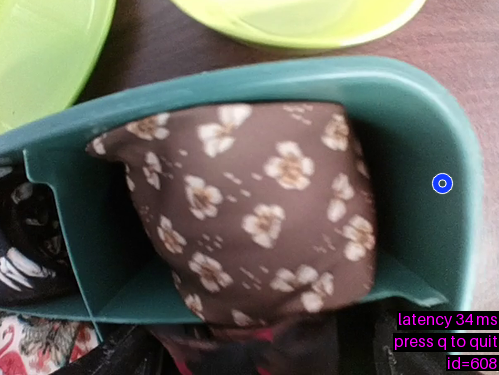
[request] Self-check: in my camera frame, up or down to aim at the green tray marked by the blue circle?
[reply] Go up.
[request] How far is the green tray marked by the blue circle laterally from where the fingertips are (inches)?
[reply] For the green tray marked by the blue circle: 1.8 inches right.
